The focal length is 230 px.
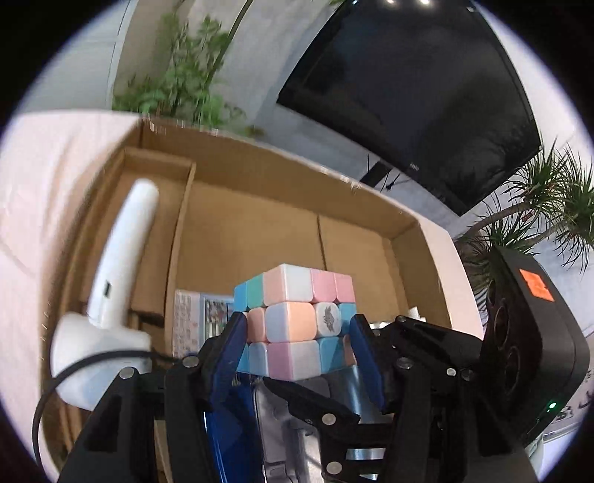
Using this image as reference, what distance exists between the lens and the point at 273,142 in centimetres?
90.3

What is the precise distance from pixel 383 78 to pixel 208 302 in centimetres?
68.0

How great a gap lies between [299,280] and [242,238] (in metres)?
0.154

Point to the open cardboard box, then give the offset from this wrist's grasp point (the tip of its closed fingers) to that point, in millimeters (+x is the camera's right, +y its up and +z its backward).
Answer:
[423,238], offset (220, 64, -229)

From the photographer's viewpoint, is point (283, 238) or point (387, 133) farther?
point (387, 133)

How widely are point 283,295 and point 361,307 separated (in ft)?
0.709

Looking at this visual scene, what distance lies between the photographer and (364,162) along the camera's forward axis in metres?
1.005

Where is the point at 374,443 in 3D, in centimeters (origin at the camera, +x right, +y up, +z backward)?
(2.9, -7.4, -6.3)

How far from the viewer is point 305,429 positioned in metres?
0.134

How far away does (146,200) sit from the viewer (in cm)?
13.4

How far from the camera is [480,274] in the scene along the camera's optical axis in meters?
0.958

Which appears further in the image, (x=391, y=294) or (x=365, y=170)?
(x=365, y=170)

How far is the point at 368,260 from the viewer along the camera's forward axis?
355mm

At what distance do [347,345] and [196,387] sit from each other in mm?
85

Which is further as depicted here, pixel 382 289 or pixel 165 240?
pixel 382 289

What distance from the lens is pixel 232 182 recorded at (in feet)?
0.890

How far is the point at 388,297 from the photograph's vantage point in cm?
34.0

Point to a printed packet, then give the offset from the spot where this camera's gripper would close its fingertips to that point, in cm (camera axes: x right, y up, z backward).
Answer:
(196, 319), offset (-7.7, -1.4, -2.4)

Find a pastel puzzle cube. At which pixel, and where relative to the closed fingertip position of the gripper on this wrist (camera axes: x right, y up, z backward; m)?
(295, 321), offset (-0.002, 0.002, 0.021)

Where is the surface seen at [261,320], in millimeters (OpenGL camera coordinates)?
(-20, -36, -120)
